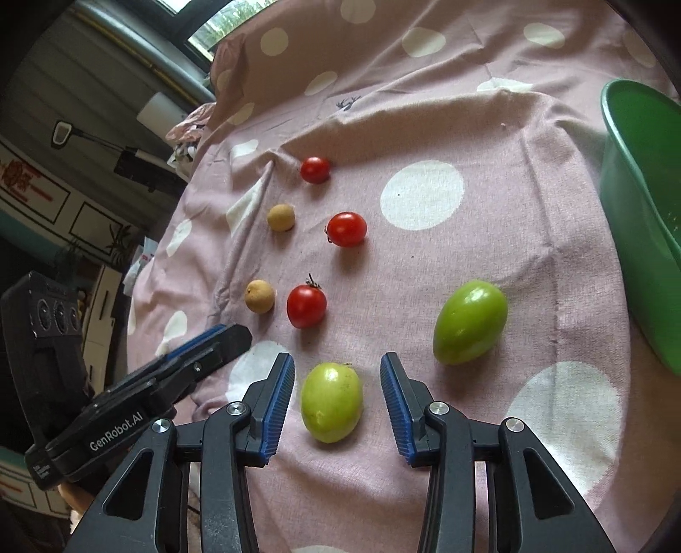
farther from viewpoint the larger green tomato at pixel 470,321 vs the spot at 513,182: the spot at 513,182
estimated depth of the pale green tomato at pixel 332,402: 5.0 inches
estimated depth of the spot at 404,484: 3.7 inches
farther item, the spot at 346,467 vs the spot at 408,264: the spot at 408,264
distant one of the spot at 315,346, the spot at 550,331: the spot at 315,346
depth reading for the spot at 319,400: 5.0 inches
